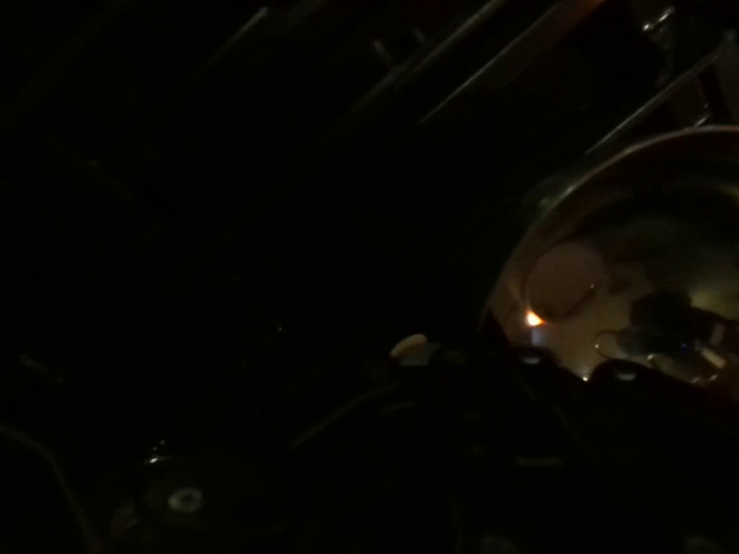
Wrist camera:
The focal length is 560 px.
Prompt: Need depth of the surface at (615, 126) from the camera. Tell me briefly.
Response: In camera coordinates, the surface at (615, 126) has a depth of 215 millimetres.

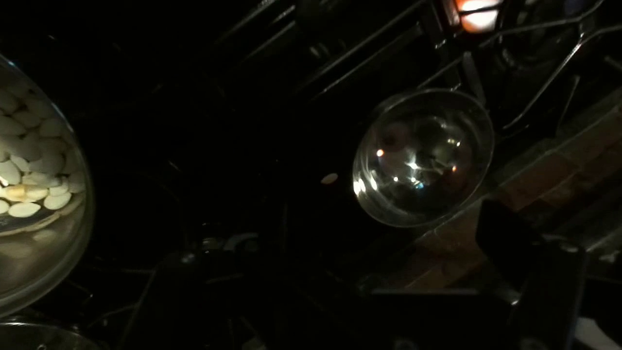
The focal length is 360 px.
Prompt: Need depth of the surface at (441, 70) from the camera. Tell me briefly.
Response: In camera coordinates, the surface at (441, 70) has a depth of 315 millimetres.

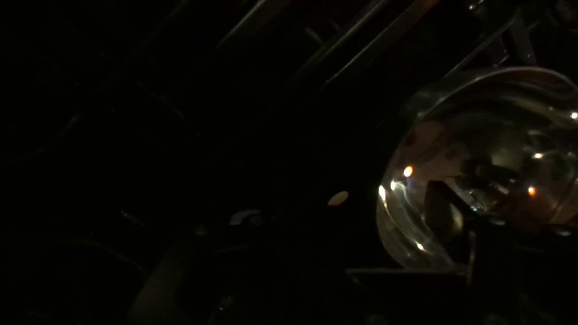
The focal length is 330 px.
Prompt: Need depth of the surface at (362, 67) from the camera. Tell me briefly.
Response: In camera coordinates, the surface at (362, 67) has a depth of 227 millimetres.

